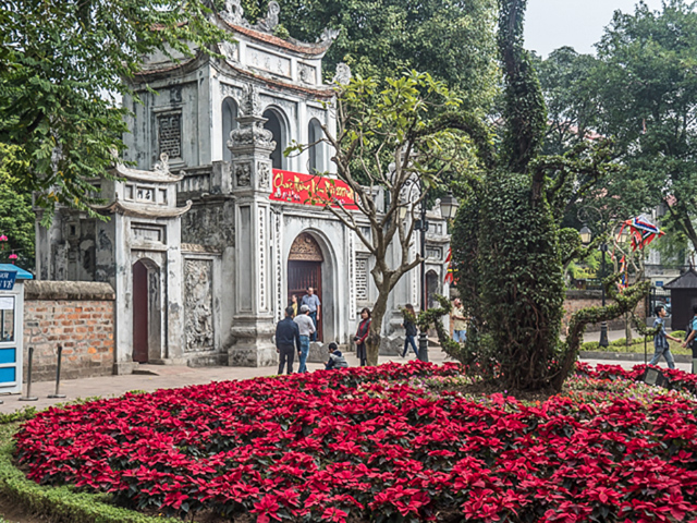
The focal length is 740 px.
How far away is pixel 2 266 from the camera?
12.0 metres

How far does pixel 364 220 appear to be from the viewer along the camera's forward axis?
2208 cm

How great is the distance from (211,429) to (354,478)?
2.57 metres

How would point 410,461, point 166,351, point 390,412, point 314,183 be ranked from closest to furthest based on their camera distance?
point 410,461
point 390,412
point 166,351
point 314,183

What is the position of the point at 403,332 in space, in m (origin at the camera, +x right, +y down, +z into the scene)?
(1.66, 2.15, 22.44)

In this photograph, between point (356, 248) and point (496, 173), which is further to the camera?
point (356, 248)

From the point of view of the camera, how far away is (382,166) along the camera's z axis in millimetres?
25109

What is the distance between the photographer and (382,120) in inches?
503

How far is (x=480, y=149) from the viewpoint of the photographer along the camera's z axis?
942 centimetres

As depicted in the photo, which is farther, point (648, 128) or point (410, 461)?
point (648, 128)

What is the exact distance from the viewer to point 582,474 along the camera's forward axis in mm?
5117

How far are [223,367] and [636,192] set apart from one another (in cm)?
1907

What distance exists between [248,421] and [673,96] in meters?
28.1

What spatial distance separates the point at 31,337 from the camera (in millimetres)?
13867

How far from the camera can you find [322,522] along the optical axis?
4.96 m

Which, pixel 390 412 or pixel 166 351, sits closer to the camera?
pixel 390 412

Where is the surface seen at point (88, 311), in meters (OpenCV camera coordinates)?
(-5.18, 0.99, 14.83)

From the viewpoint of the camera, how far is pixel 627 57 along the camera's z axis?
30.9m

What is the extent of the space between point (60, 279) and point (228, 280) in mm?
3836

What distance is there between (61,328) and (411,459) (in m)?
10.5

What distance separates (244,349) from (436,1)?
17435mm

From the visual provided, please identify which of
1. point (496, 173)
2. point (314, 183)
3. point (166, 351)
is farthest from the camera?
point (314, 183)

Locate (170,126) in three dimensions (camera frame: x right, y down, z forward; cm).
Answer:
(-481, -363, 2008)
